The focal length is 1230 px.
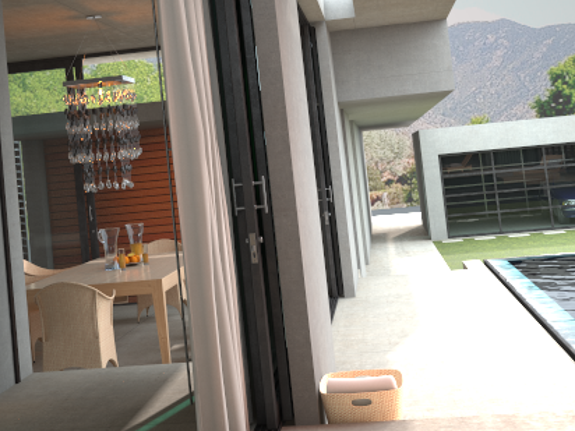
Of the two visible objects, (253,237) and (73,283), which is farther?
(73,283)

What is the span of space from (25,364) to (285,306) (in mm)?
2936

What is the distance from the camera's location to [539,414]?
6456mm

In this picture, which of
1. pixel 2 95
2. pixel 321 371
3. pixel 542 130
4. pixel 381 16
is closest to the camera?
pixel 321 371

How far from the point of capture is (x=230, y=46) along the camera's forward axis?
20.9 ft

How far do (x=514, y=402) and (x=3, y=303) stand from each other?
11.1 feet

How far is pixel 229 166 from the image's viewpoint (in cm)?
673

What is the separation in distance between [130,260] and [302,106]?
4423mm

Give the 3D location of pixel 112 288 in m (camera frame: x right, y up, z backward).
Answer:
(-1.46, -0.60, -10.36)

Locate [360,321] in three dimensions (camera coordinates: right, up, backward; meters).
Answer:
(0.71, -1.03, -12.70)

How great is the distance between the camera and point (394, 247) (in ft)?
99.9

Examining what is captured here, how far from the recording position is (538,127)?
31540 mm

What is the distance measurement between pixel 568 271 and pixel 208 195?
34.6 ft

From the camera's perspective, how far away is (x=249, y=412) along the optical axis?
6.61 m

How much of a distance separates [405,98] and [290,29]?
972cm

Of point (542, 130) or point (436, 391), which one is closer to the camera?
point (436, 391)

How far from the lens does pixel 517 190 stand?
3177 centimetres

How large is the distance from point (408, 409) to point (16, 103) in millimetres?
9034

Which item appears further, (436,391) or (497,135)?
(497,135)

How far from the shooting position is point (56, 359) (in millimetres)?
9732

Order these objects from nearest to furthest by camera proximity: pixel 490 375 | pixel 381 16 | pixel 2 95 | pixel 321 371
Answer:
pixel 321 371 → pixel 2 95 → pixel 490 375 → pixel 381 16

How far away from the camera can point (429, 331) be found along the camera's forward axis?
1166 cm

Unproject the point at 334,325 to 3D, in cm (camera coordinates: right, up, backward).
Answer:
(44, -107, -1255)
